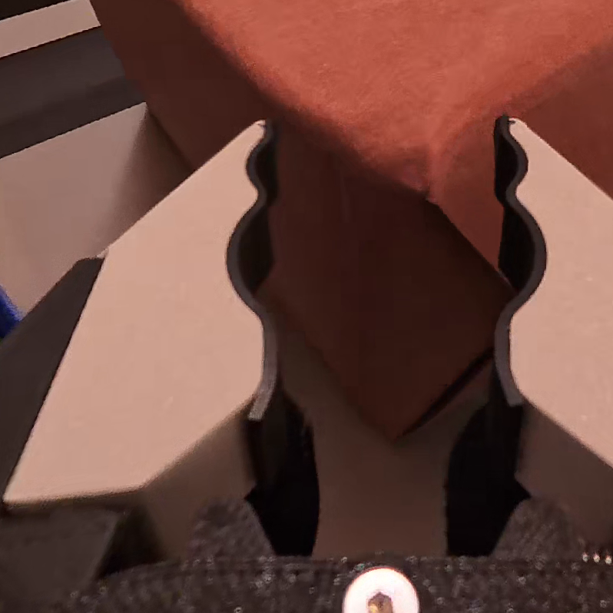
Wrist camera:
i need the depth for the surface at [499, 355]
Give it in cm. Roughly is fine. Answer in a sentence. The surface at [499, 355] has a depth from the camera of 8 centimetres.
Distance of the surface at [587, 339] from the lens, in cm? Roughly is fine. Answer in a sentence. The depth of the surface at [587, 339] is 8 centimetres.
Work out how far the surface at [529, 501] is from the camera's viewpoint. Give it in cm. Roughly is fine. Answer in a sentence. From where the picture was taken, the surface at [529, 501] is about 7 centimetres away.
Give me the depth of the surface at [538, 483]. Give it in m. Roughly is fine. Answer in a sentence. The surface at [538, 483] appears at a camera distance of 0.07 metres.
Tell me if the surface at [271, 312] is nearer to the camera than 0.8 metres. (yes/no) yes
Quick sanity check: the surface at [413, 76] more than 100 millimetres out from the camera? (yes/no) yes
